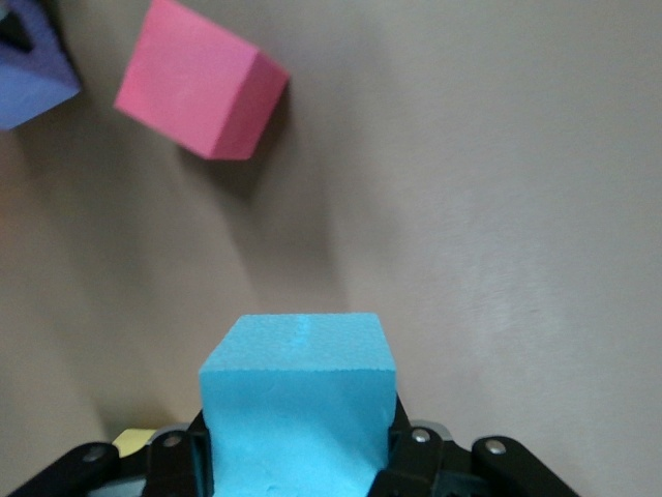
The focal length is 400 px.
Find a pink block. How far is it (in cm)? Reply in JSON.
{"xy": [201, 85], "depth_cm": 20.0}
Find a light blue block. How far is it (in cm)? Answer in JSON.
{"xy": [297, 387], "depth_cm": 12.0}
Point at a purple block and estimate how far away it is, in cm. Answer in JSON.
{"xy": [37, 80], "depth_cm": 23.9}
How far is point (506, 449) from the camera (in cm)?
10.3
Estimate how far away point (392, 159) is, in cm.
25.3
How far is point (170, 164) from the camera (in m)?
0.28
